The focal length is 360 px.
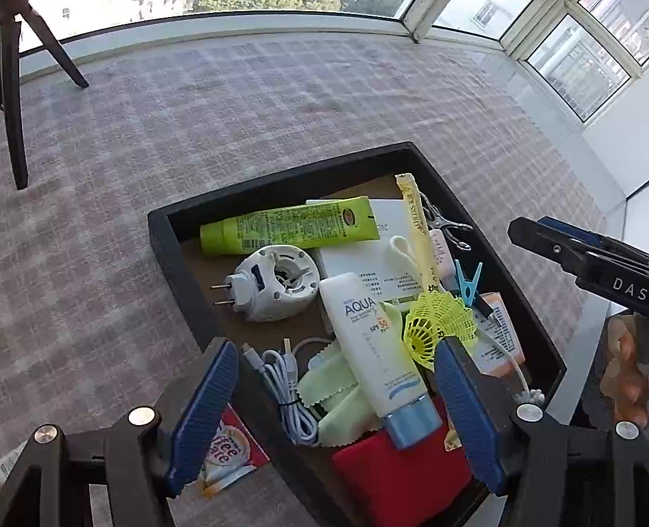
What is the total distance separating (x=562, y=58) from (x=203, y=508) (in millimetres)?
1663

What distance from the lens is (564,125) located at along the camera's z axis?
1002 millimetres

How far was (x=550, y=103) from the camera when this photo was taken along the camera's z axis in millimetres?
1069

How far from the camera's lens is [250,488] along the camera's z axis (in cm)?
23.4

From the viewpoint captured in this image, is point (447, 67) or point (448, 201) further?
point (447, 67)

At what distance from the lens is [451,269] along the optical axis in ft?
1.113

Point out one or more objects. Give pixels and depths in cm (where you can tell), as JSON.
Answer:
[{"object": "small tube", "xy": [7, 465]}, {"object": "coffee sachet", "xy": [226, 453], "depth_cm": 23.8}, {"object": "yellow shuttlecock", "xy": [437, 327], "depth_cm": 25.3}, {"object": "black tray", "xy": [180, 271], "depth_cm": 24.4}]

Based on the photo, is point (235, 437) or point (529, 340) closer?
point (235, 437)

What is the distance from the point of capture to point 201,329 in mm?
251

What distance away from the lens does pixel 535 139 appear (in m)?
0.761

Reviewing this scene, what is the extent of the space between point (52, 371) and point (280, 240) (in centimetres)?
22.3

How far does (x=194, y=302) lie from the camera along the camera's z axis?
239mm

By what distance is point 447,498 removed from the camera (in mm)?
245

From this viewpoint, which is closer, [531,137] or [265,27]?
[265,27]

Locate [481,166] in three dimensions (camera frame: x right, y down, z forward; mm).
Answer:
(272, -168, 567)

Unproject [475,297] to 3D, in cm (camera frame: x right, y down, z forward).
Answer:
(14.6, 3.4, 32.7)

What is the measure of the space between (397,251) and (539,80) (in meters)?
1.349

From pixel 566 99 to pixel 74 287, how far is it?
162.1 centimetres
